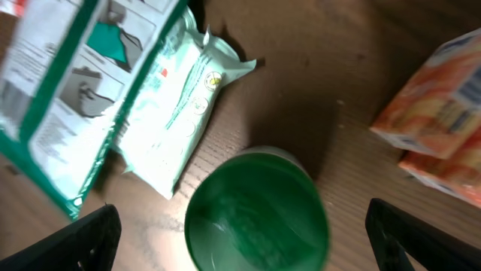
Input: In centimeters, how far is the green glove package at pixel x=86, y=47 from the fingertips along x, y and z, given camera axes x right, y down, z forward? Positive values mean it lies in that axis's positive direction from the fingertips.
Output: -11.5, -10.0, 8.8
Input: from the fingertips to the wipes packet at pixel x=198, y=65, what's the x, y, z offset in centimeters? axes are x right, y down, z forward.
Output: -2.7, -8.1, 6.9
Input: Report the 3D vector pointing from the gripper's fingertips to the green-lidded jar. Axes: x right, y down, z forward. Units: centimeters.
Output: 0.8, 0.3, 1.1
